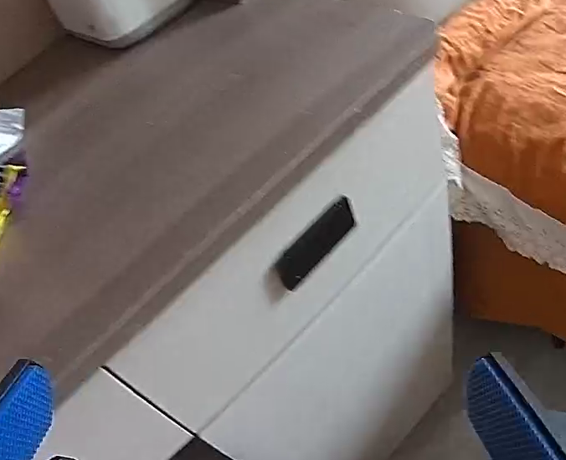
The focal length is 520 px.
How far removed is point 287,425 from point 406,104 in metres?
0.318

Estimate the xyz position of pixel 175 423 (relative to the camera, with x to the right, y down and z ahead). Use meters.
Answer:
(-0.079, 0.144, 0.357)

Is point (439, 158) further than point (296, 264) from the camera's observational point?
Yes

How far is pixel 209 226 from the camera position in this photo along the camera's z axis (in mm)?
278

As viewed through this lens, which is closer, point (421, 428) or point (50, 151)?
point (50, 151)

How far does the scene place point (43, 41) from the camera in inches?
21.41

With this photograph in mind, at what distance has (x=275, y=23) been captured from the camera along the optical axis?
409 millimetres

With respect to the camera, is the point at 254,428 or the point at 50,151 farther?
the point at 254,428

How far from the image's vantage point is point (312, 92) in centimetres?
33.0

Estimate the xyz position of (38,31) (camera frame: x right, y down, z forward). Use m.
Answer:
(-0.292, -0.239, 0.534)

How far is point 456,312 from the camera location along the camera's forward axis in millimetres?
1047

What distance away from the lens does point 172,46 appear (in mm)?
439

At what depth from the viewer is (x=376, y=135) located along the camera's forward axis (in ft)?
1.199

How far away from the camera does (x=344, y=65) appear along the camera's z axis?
341mm

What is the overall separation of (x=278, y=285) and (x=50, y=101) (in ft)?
0.936

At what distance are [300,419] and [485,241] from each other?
409 millimetres

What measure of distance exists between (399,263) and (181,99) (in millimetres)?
254

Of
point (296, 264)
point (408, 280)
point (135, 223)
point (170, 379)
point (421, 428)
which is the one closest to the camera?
point (135, 223)

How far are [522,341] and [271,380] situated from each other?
0.744 metres

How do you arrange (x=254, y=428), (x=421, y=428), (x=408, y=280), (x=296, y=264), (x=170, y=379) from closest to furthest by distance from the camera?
(x=170, y=379), (x=296, y=264), (x=254, y=428), (x=408, y=280), (x=421, y=428)

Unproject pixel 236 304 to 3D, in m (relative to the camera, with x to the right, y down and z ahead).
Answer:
(-0.031, 0.050, 0.343)

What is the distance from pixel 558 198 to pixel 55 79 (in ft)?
1.980

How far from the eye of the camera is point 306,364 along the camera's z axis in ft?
1.466
